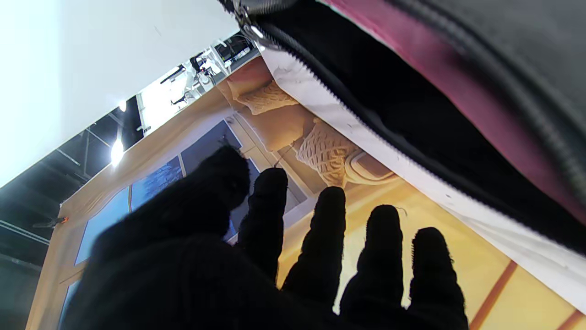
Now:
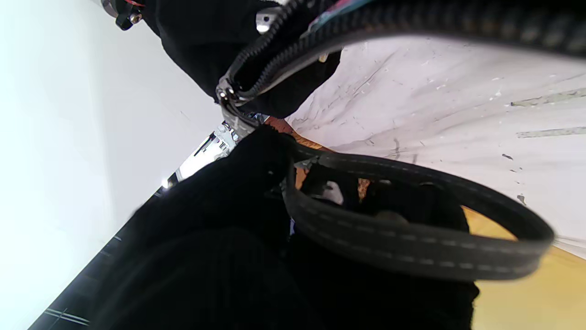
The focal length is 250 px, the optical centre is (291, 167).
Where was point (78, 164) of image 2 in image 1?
[25, 56]
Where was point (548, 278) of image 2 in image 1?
[457, 252]
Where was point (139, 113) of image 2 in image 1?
[107, 16]
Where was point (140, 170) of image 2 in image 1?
[99, 82]
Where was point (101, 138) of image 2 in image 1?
[57, 33]
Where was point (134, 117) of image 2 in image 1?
[100, 18]
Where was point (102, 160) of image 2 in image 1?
[55, 59]
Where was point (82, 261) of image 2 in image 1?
[21, 166]
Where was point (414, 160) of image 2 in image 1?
hidden
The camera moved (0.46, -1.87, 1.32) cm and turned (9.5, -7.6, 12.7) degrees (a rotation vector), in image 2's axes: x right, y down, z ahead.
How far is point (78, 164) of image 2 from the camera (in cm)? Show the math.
Same point in image 1: (25, 56)
Lens distortion: too large to triangulate
Estimated depth ≈ 103.1 cm
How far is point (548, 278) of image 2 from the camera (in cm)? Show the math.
Same point in image 1: (457, 252)
Lens distortion: too large to triangulate
Estimated depth ≈ 35.9 cm
